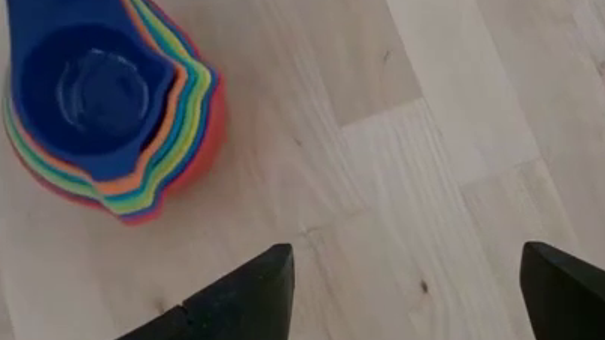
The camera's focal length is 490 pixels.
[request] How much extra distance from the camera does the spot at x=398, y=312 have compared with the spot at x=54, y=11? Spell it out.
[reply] Fifty-three millimetres
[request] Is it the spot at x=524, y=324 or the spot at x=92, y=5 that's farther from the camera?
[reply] The spot at x=524, y=324
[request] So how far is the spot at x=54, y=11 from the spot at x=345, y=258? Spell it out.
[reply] One hundred sixty-one millimetres
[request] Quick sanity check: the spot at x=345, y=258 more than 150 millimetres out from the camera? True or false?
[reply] True
